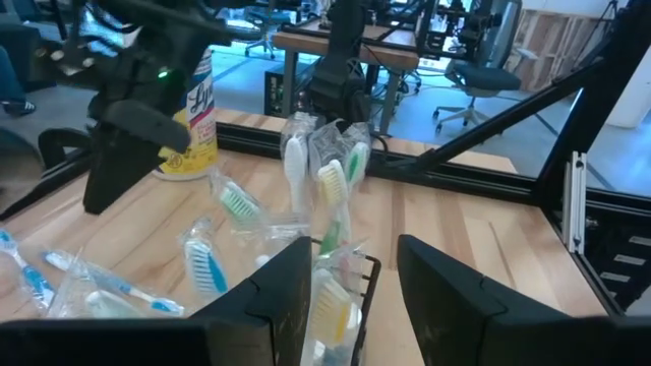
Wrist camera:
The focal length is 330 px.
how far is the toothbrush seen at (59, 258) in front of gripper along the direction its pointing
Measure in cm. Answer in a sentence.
The along-axis distance from the fingertips to the toothbrush seen at (59, 258) works out to 20.9 cm.
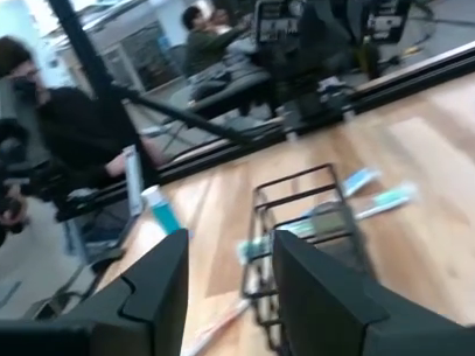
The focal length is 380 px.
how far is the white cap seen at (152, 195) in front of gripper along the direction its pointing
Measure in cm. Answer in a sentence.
The along-axis distance from the fingertips to the white cap seen at (152, 195) works out to 39.0 cm.
